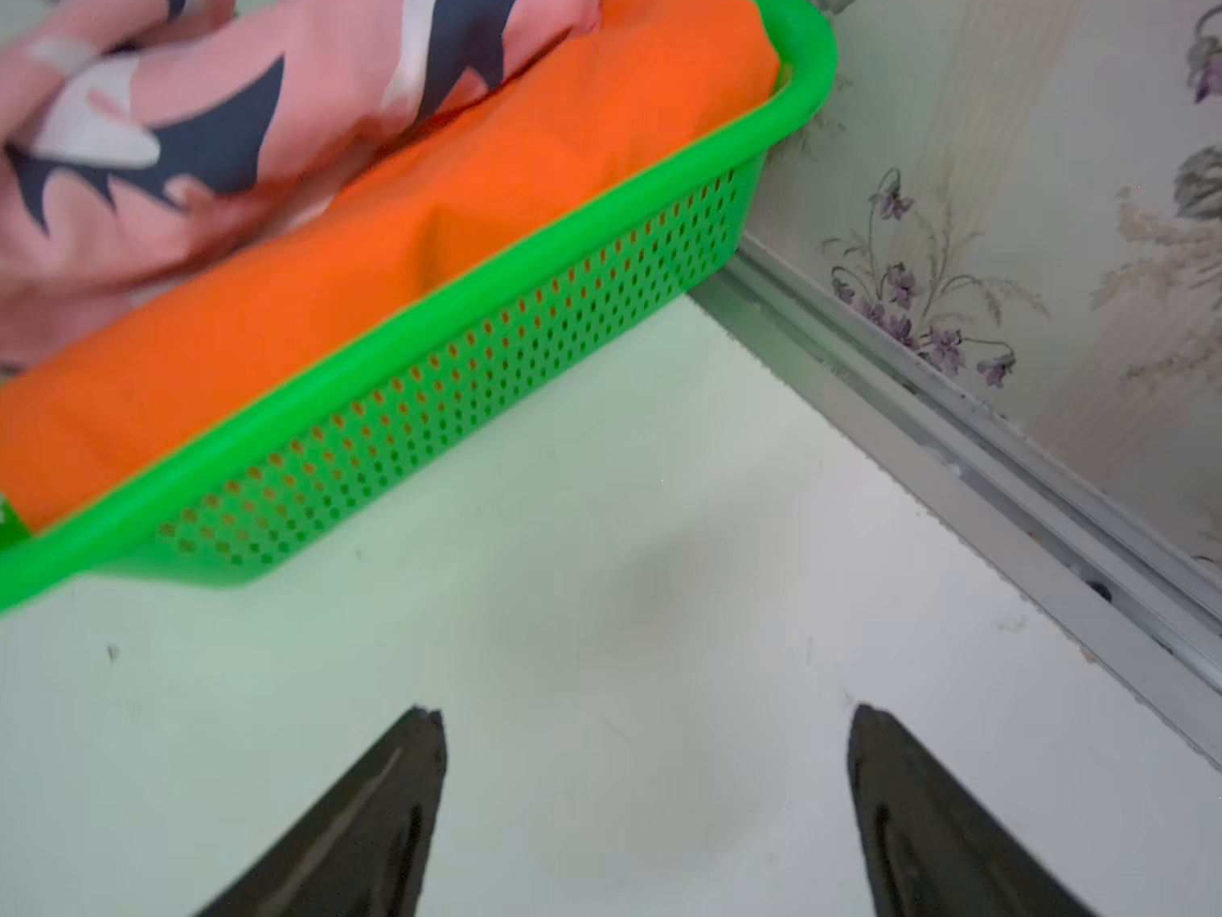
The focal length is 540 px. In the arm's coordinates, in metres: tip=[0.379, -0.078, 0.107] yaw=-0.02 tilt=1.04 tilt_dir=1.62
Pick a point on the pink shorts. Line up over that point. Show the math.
Pink shorts: pixel (194, 142)
Going straight down, the gripper lands at: (668, 773)
Offset right in the image ≈ -0.144 m
Offset up in the image ≈ 0.161 m
Image right, in the arm's axes = (cos(yaw), sin(yaw)) = (cos(-0.02), sin(-0.02)) = (1.000, -0.020)
Image up, in the arm's axes = (-sin(yaw), cos(yaw)) = (0.020, 1.000)
Move = offset right · image right + offset up · image up = -0.144 · (1.000, -0.020) + 0.161 · (0.020, 1.000) = (-0.141, 0.164) m
New position = tip + move = (0.379, -0.078) + (-0.141, 0.164) = (0.238, 0.086) m
Length of the move = √((-0.141)² + 0.164²) = 0.216 m
Lined up before the move (within 0.02 m)? 0.216 ≥ 0.02, so no
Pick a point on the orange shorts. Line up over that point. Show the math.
Orange shorts: pixel (359, 287)
Going straight down, the gripper lands at: (668, 773)
Offset right in the image ≈ -0.096 m
Offset up in the image ≈ 0.128 m
Image right, in the arm's axes = (cos(yaw), sin(yaw)) = (cos(-0.02), sin(-0.02)) = (1.000, -0.020)
Image up, in the arm's axes = (-sin(yaw), cos(yaw)) = (0.020, 1.000)
Move = offset right · image right + offset up · image up = -0.096 · (1.000, -0.020) + 0.128 · (0.020, 1.000) = (-0.093, 0.130) m
New position = tip + move = (0.379, -0.078) + (-0.093, 0.130) = (0.286, 0.052) m
Length of the move = √((-0.093)² + 0.130²) = 0.160 m
Lined up before the move (within 0.02 m)? 0.160 ≥ 0.02, so no
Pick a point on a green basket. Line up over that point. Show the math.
Green basket: pixel (444, 420)
Going straight down, the gripper lands at: (668, 773)
Offset right in the image ≈ -0.087 m
Offset up in the image ≈ 0.115 m
Image right, in the arm's axes = (cos(yaw), sin(yaw)) = (cos(-0.02), sin(-0.02)) = (1.000, -0.020)
Image up, in the arm's axes = (-sin(yaw), cos(yaw)) = (0.020, 1.000)
Move = offset right · image right + offset up · image up = -0.087 · (1.000, -0.020) + 0.115 · (0.020, 1.000) = (-0.085, 0.117) m
New position = tip + move = (0.379, -0.078) + (-0.085, 0.117) = (0.294, 0.039) m
Length of the move = √((-0.085)² + 0.117²) = 0.145 m
Lined up before the move (within 0.02 m)? 0.145 ≥ 0.02, so no
